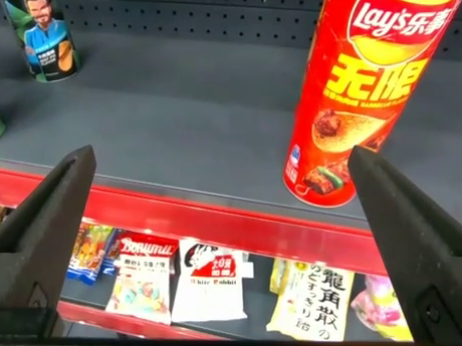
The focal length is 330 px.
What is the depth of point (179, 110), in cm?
38.0
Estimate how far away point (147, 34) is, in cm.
51.1
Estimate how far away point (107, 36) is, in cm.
51.4
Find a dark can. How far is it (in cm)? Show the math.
Position in the image: (33, 14)
Endpoints: (19, 38), (63, 20)
Apparent span = √((63 - 19)² + (38 - 20)²) = 48 px
Physical span ≈ 5.5 cm
Distance from the camera = focal length × physical span / apparent span = 330 × 5.5 / 48 = 37.8 cm
